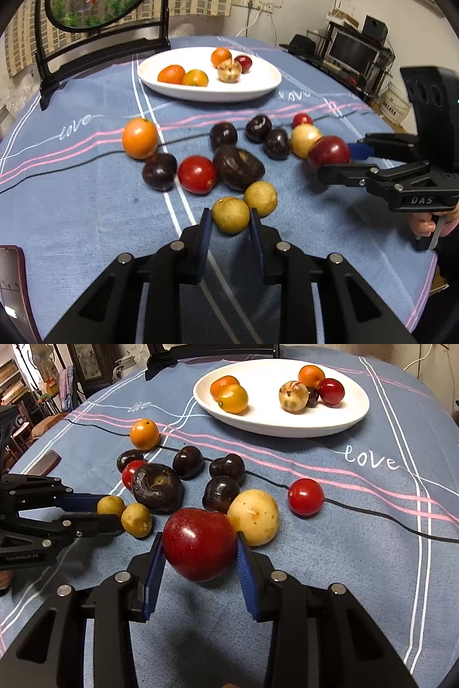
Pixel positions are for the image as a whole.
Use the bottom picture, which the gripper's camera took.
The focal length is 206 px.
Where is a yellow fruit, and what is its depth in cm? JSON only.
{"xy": [254, 517], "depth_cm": 12.1}
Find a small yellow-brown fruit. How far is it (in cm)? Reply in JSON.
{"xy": [137, 519], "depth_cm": 15.7}
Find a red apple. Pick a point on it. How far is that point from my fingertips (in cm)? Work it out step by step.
Where the fingertips would meet: pixel (203, 542), depth ≈ 12.9 cm
Red apple: pixel (199, 543), depth ≈ 9.5 cm
Ahead = object depth - fingertip depth = 9.5 - 12.9 = -3.4 cm
Right of the fingertips ≈ -0.2 cm
Down from the fingertips ≈ -0.9 cm
Straight-line distance = √(ahead² + right² + down²) = √((-3.4)² + (-0.2)² + (-0.9)²) = 3.5 cm
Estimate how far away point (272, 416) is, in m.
0.236
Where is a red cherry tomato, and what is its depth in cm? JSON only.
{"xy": [305, 497], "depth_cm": 13.5}
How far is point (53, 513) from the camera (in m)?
0.212
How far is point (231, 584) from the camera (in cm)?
12.5
